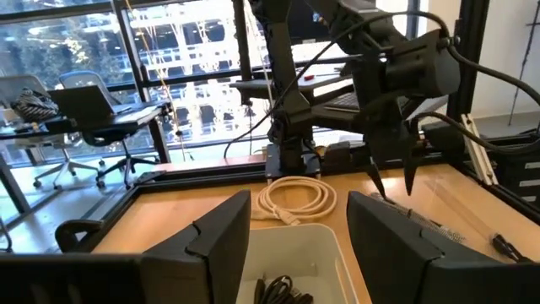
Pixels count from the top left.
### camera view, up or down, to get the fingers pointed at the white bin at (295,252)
down

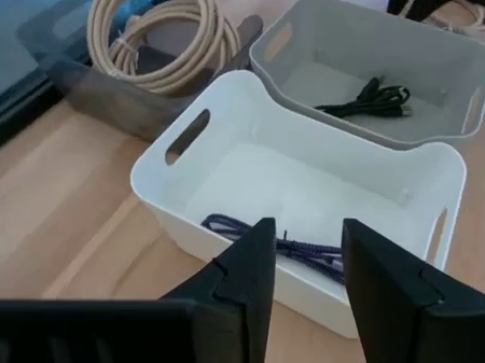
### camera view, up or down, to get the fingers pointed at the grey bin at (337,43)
up

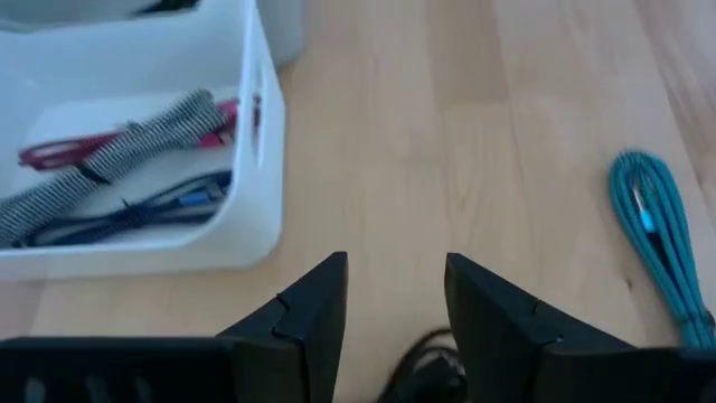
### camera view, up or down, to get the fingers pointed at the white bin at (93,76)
up

